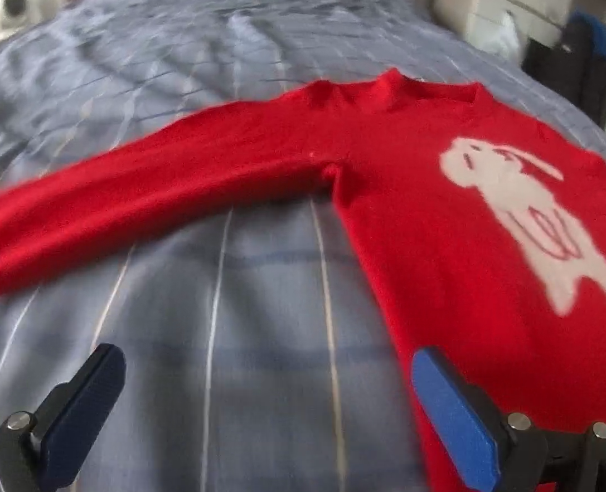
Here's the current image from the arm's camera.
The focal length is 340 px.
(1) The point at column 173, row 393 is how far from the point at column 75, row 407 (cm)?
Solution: 5.2 centimetres
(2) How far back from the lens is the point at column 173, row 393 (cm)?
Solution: 11.2 centimetres
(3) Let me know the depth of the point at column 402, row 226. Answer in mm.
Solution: 187 millimetres
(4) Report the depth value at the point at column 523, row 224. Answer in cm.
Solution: 20.9 centimetres
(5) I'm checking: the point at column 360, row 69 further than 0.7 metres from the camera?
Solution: no
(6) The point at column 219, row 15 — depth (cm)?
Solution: 62.6 centimetres
